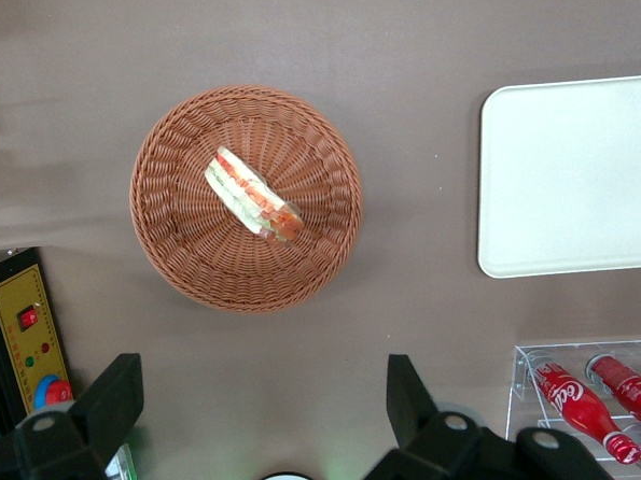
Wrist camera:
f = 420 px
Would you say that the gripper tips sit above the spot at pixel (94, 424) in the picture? yes
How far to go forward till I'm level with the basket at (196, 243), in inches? about 16.5 inches
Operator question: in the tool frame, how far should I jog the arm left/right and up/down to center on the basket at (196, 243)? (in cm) left by 12.9 centimetres, down by 4.0 centimetres
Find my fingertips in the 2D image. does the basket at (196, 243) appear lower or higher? higher
